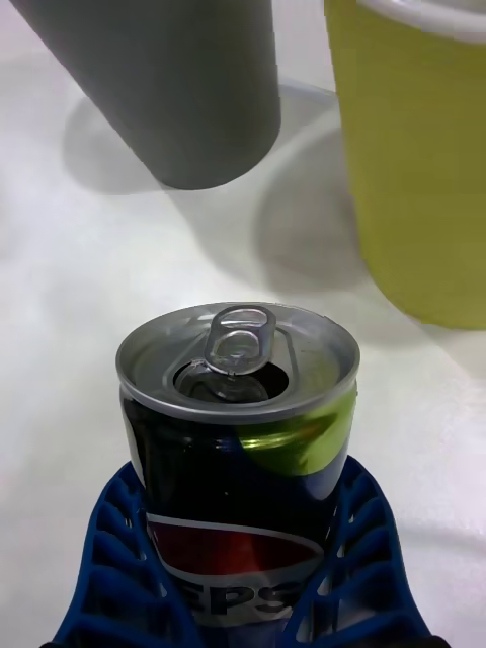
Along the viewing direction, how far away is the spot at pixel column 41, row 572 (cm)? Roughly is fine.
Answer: 29 cm
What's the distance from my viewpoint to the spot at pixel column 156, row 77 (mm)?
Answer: 278 mm
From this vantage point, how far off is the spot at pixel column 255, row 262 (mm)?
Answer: 350 mm
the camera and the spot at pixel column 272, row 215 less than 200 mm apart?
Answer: no
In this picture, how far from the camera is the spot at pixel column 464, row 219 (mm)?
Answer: 173 mm
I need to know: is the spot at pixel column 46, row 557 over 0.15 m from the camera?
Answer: yes
